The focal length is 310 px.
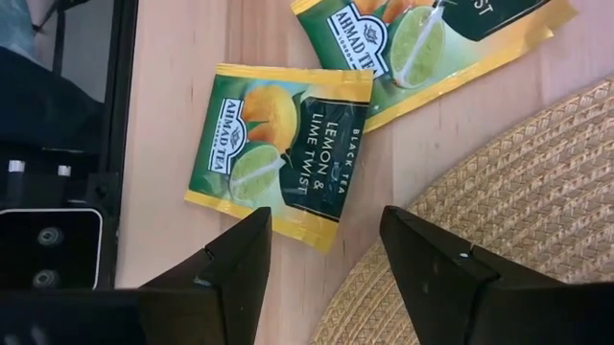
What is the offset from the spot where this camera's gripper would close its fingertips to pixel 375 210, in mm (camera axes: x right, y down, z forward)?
(14, -5, -1)

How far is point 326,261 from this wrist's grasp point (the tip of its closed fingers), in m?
0.014

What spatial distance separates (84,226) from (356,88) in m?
0.138

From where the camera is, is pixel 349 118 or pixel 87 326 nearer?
pixel 87 326

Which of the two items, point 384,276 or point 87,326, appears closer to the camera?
point 87,326

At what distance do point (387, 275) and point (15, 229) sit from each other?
5.76 inches

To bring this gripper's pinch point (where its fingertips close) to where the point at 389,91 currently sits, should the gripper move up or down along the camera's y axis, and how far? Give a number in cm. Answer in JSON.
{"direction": "up", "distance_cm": 4.7}

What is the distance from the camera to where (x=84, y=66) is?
0.177 metres

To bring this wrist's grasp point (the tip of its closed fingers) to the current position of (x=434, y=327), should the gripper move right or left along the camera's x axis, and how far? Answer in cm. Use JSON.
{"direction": "right", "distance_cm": 2.1}

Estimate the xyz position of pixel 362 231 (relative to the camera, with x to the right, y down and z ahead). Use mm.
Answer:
(20, 21, 109)

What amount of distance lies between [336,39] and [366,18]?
0.043 ft

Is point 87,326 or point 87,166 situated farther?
point 87,166

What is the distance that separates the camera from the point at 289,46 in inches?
5.06

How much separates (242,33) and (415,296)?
12.5 cm

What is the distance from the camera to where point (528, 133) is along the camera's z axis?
93 millimetres

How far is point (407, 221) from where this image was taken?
0.091m

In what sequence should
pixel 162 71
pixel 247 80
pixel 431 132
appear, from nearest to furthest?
pixel 431 132
pixel 247 80
pixel 162 71

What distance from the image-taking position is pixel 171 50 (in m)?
0.155

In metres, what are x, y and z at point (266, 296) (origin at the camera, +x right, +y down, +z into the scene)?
(-0.015, 0.048, 0.121)

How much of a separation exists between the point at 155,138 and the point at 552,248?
0.532 feet

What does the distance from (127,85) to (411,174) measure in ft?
0.495

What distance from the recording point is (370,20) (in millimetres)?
114

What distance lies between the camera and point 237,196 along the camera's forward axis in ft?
0.423

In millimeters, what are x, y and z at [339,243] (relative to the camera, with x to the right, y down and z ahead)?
(12, 26, 111)

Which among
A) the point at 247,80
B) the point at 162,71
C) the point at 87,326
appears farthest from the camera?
the point at 162,71

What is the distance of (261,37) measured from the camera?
13.4 cm

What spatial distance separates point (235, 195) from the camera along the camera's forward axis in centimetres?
13.0
